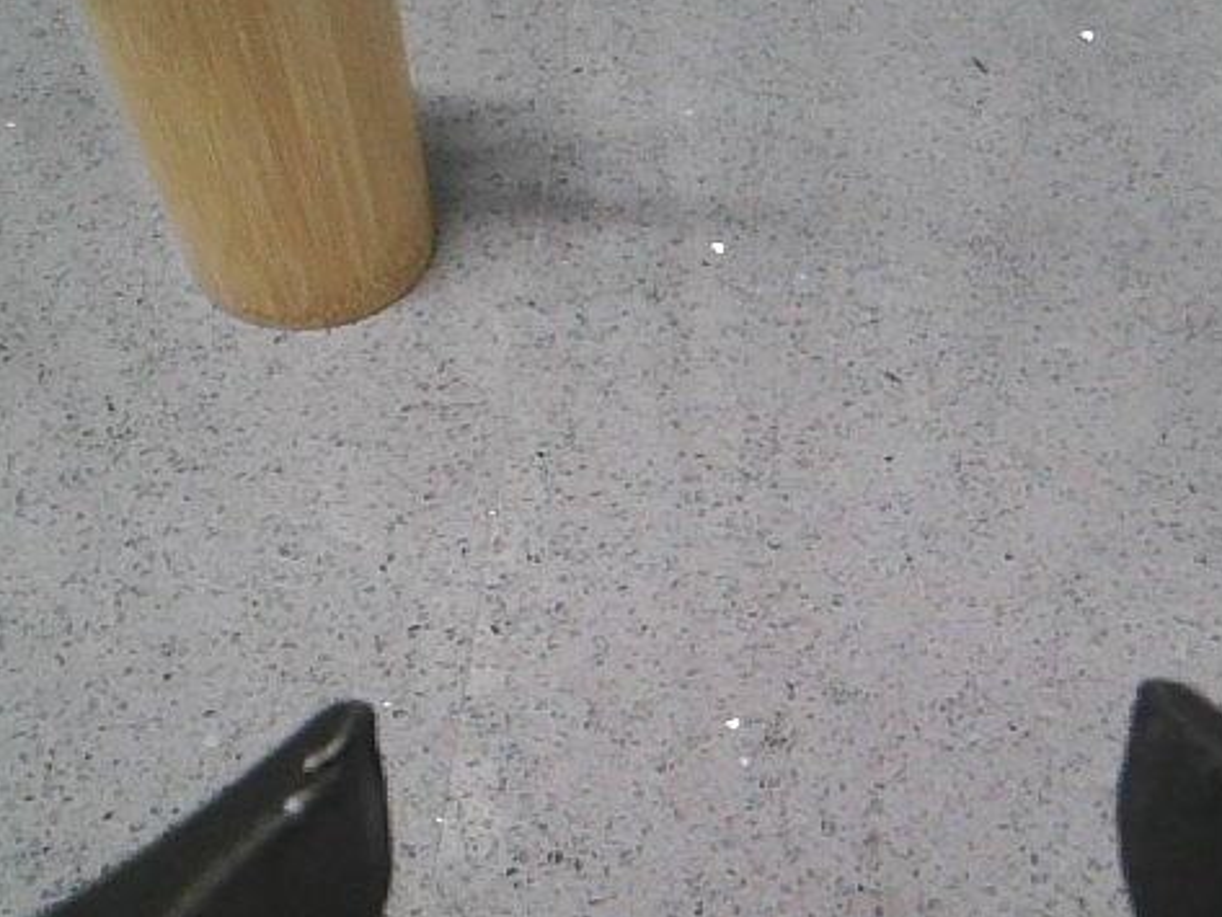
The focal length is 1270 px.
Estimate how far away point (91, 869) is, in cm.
30.7
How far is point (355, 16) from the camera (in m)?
0.337
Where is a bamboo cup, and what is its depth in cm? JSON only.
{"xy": [257, 63], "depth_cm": 32.8}
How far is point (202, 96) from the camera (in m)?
0.333
